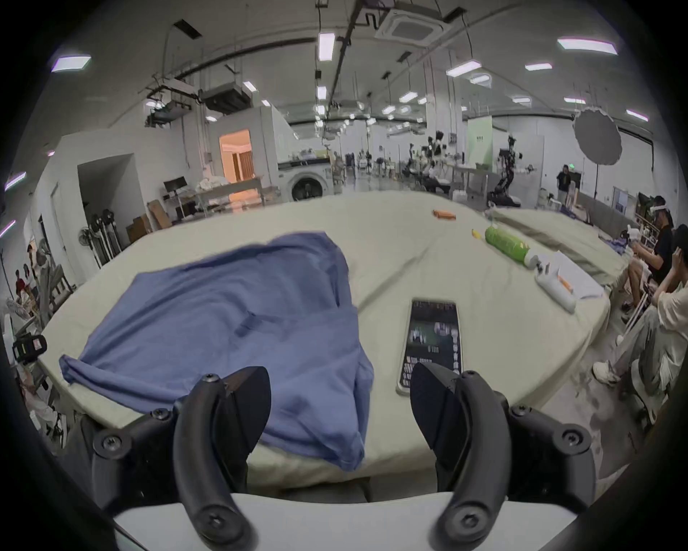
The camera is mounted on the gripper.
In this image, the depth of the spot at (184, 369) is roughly 21.1 centimeters.
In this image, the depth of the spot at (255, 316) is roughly 29.0 centimeters.
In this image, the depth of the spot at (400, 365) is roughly 21.0 centimeters.
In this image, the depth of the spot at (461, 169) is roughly 406.0 centimeters.
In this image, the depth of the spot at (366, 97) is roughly 587.6 centimeters.
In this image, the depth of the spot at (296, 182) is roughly 207.6 centimeters.
